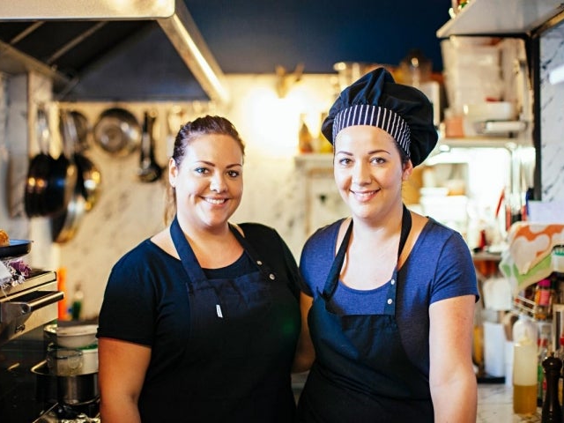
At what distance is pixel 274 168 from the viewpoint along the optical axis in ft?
14.4

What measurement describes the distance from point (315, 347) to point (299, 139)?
2.37 meters

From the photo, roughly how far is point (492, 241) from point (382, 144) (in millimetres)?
1694

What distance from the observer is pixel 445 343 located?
5.29ft

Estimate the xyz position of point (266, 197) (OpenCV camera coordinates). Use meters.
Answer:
(-0.10, -0.09, 4.39)

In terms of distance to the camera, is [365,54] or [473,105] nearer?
[473,105]

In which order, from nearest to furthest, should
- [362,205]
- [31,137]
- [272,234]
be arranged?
[362,205] < [272,234] < [31,137]

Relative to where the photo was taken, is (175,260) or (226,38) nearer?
(175,260)

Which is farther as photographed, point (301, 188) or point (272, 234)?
point (301, 188)

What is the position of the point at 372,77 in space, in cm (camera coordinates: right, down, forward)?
(23, -34, 176)

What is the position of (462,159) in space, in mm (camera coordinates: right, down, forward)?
(980, -280, 3741)

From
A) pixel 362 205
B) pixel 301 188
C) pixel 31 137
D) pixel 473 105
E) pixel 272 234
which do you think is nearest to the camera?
pixel 362 205

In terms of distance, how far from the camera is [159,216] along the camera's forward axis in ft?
14.3

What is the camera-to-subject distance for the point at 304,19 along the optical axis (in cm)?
383

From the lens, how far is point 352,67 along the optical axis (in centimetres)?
375

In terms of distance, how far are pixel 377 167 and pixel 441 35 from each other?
3.70 feet

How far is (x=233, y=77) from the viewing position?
4.38 metres

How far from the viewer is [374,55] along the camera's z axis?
419 centimetres

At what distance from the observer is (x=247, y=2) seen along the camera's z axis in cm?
363

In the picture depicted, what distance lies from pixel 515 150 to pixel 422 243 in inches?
58.6

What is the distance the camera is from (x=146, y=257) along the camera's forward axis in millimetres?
1847

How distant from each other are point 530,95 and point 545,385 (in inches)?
45.1

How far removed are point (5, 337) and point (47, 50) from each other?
222 centimetres
